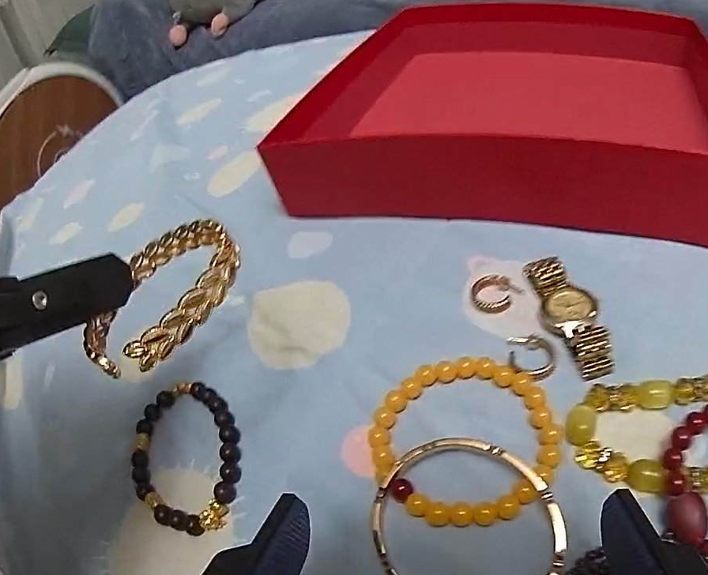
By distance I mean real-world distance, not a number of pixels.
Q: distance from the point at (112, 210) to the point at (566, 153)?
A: 13.7 in
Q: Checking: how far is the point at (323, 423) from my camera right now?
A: 6.9 in
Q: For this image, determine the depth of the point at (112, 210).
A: 14.8 in
